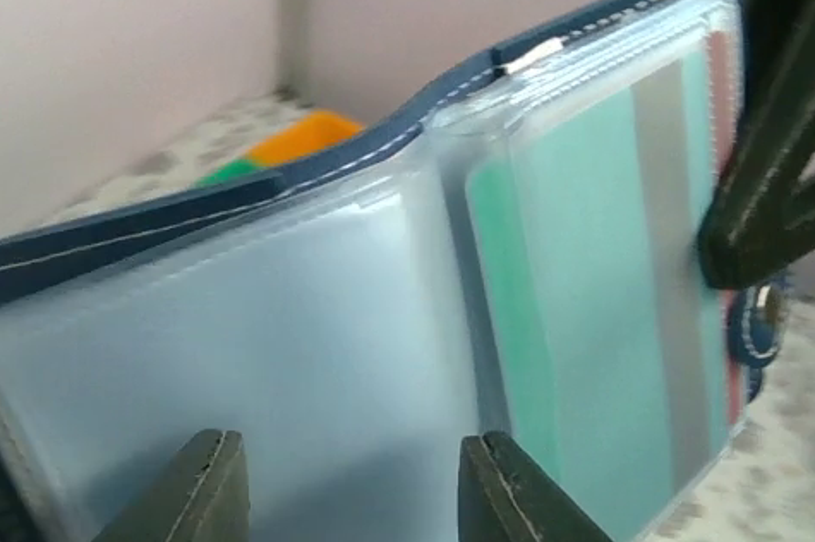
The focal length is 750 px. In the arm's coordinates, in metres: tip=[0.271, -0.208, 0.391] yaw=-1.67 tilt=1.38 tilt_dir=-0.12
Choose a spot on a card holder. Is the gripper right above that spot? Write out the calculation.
Card holder: at (297, 307)
Spot straight below the gripper: (350, 527)
Gap right in the image ≈ -0.008 m
Gap up in the image ≈ 0.012 m
Image right, in the arm's axes = (cos(yaw), sin(yaw)) = (cos(-1.67), sin(-1.67)) = (-0.099, -0.995)
Image up, in the arm's axes = (-sin(yaw), cos(yaw)) = (0.995, -0.099)
Move = gap right × image right + gap up × image up = -0.008 × (-0.099, -0.995) + 0.012 × (0.995, -0.099) = (0.013, 0.007) m
New position = tip + move = (0.271, -0.208) + (0.013, 0.007) = (0.284, -0.201) m
Length of the move = √(0.013² + 0.007²) = 0.015 m
Lined up (within 0.02 m)? 0.015 < 0.02, so yes
